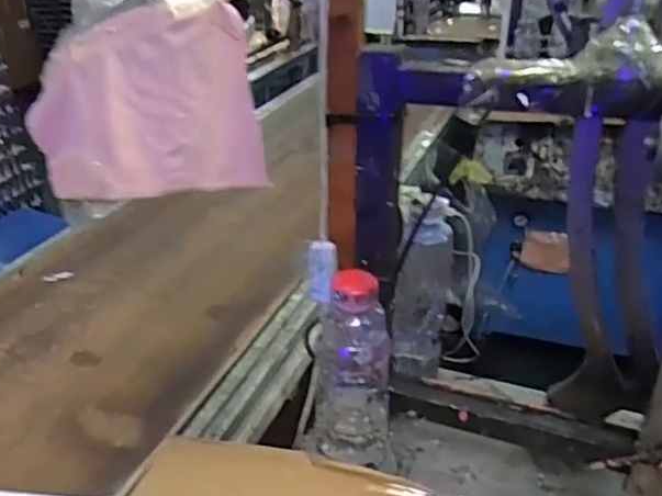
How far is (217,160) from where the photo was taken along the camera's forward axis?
432 millimetres

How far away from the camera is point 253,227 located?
1187mm

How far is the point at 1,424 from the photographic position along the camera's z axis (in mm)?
717

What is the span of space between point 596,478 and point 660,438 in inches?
4.41

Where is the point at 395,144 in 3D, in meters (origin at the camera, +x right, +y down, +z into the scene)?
(0.053, -0.086, 0.526)

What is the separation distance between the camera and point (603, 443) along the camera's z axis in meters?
0.552

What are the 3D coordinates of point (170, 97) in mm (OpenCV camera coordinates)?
(-108, -102, 415)

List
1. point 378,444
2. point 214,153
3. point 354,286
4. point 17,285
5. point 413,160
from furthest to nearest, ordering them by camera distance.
point 413,160
point 17,285
point 378,444
point 354,286
point 214,153

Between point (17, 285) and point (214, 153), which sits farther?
point (17, 285)

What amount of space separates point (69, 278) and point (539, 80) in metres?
0.822

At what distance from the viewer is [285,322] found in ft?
2.941

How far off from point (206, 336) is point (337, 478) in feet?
1.147

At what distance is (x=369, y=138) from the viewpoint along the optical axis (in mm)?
509

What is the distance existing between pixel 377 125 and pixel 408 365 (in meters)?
0.259

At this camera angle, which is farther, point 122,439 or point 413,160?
point 413,160

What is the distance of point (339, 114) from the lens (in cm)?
50.8

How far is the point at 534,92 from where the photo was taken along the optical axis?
0.451 m

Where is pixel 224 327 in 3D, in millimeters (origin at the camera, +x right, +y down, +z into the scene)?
(-152, 114, 885)

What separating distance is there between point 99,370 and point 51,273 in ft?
0.973

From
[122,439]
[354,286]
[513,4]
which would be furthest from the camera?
[513,4]

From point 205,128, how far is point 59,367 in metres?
0.529

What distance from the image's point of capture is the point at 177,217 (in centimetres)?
123.5

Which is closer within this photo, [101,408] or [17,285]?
[101,408]
